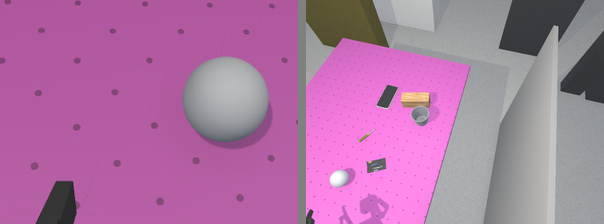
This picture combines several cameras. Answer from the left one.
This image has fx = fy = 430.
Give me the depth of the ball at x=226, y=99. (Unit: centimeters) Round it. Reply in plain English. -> The range from the camera to the ball at x=226, y=99 is 33 centimeters.
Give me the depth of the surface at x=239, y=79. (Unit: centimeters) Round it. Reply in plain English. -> The range from the camera to the surface at x=239, y=79 is 34 centimeters.
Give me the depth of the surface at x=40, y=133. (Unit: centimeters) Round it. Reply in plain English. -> The range from the camera to the surface at x=40, y=133 is 38 centimeters.
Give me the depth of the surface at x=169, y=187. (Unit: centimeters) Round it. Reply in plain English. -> The range from the camera to the surface at x=169, y=187 is 37 centimeters.
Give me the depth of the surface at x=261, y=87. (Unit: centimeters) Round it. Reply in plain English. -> The range from the camera to the surface at x=261, y=87 is 34 centimeters.
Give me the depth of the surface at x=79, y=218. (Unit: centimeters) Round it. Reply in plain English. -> The range from the camera to the surface at x=79, y=218 is 35 centimeters.
